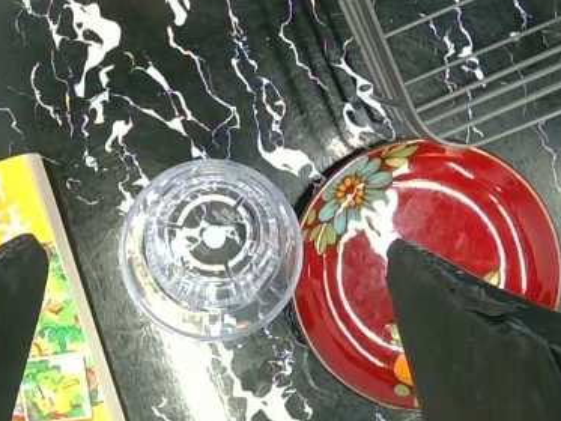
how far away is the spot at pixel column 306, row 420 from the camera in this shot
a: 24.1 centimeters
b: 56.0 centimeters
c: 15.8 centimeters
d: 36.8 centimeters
d
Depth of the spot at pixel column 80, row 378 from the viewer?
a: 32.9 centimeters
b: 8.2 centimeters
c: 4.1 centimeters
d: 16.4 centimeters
a
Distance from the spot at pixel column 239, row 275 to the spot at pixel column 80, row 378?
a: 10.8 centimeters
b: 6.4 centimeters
a
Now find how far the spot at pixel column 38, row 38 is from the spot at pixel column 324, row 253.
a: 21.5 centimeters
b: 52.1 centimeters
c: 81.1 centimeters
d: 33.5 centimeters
a
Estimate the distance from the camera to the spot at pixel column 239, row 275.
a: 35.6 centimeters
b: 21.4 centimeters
a
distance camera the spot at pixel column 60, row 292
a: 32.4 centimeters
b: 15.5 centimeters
a
